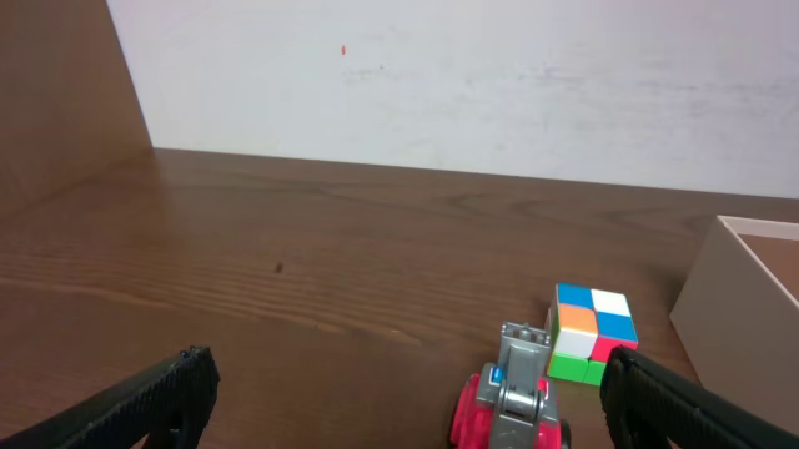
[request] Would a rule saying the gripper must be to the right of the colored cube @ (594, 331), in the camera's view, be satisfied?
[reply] no
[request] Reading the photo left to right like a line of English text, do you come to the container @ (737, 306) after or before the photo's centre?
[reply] after
